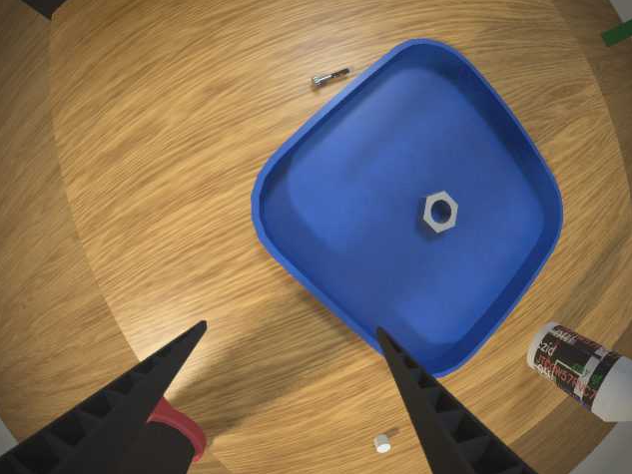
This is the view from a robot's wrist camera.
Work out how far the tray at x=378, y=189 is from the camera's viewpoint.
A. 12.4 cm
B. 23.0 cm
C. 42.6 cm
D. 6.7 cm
B.

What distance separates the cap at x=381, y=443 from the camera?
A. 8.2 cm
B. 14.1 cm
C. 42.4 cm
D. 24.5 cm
D.

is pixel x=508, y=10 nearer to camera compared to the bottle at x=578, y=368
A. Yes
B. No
B.

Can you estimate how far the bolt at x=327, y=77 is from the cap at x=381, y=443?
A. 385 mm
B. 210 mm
A.

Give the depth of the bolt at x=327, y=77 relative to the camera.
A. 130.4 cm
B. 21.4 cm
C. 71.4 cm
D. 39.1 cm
B.

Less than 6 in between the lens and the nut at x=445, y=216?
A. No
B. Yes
A.

